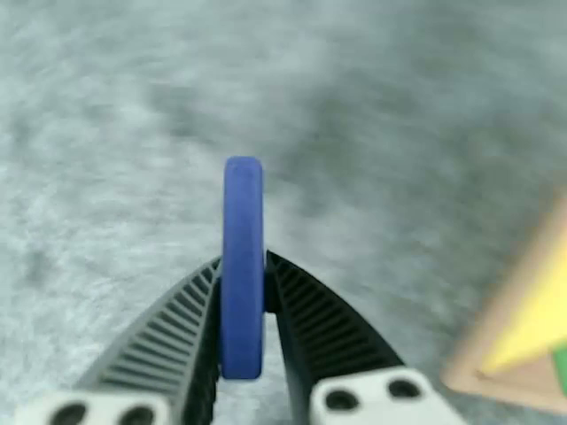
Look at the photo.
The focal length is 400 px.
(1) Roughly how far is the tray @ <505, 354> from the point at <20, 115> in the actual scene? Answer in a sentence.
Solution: I get 0.220 meters.
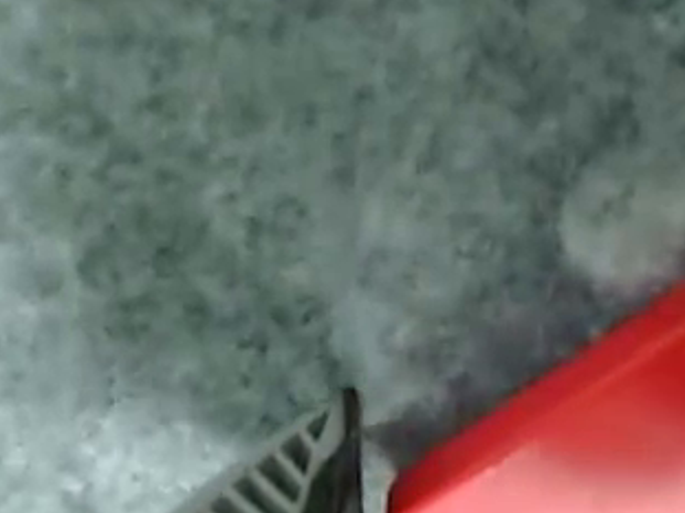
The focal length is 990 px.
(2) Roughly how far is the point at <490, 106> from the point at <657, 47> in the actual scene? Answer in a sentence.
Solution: I get 0.019 meters.
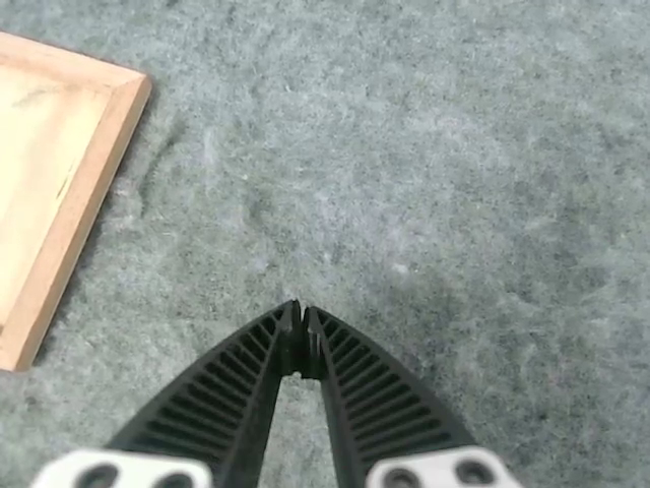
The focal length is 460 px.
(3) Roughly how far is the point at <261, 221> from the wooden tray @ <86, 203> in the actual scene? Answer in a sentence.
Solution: I get 0.065 meters.
